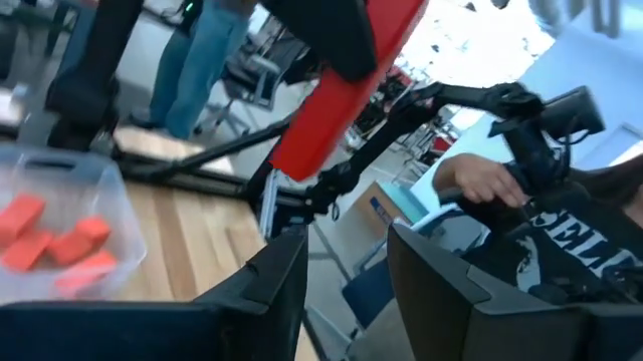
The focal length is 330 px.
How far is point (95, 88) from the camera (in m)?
0.462
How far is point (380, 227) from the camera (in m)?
3.406
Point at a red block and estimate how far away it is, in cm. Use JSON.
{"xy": [70, 247], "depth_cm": 41.5}
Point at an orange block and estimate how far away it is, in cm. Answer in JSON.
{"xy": [92, 227], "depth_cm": 44.4}
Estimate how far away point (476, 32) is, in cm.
374.6
